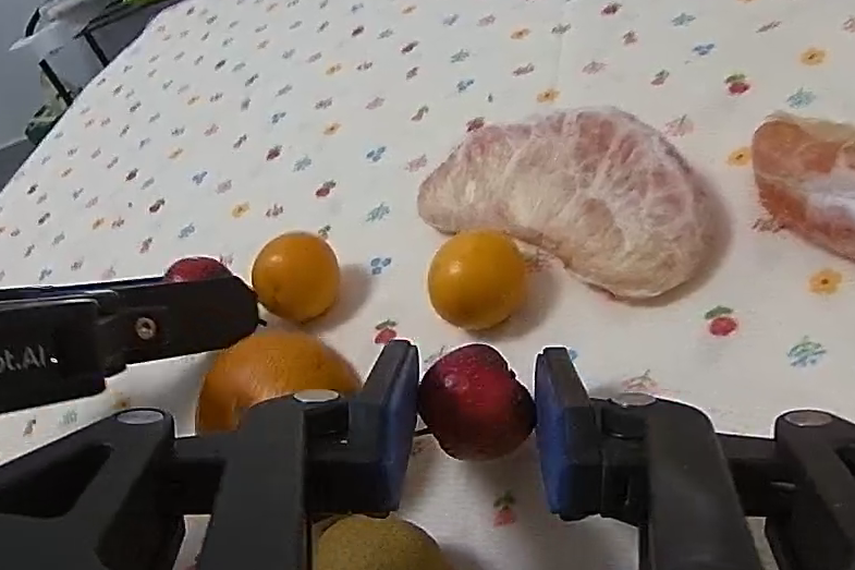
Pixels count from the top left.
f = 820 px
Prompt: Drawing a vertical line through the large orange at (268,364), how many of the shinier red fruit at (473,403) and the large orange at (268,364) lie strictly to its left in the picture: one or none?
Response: None

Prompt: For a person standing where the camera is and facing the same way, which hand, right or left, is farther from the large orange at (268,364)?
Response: Right

